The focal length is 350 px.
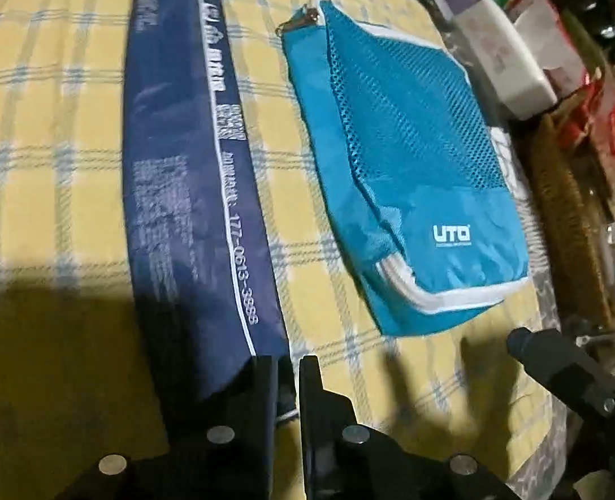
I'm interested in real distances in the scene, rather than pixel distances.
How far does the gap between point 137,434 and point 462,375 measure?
7.53 inches

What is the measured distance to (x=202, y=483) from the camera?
0.058m

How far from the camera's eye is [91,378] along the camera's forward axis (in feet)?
0.304

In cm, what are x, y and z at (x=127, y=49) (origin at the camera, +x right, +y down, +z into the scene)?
(-8.4, -9.9, 13.2)

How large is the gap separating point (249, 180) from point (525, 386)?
0.291 metres

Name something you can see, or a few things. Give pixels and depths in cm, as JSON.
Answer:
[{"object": "checked cloth", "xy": [24, 195], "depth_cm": 9.4}, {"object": "long navy sleeve", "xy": [188, 184], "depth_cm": 12.6}]

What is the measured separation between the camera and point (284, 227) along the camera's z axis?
15.5 cm

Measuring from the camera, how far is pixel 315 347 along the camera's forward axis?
0.146m

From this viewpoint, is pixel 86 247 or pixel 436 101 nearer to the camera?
pixel 86 247

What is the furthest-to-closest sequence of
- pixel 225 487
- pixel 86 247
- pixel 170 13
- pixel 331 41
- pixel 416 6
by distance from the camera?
pixel 416 6 → pixel 331 41 → pixel 170 13 → pixel 86 247 → pixel 225 487

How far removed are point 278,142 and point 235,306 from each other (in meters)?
0.087

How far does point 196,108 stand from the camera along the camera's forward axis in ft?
0.443

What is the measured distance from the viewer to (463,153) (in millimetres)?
241

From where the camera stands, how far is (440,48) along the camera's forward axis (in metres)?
0.255

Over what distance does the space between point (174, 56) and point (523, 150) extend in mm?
460

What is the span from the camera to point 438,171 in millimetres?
222

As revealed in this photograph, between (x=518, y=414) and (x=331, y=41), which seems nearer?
(x=331, y=41)

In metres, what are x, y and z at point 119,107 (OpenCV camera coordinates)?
(-0.079, -0.063, 0.125)
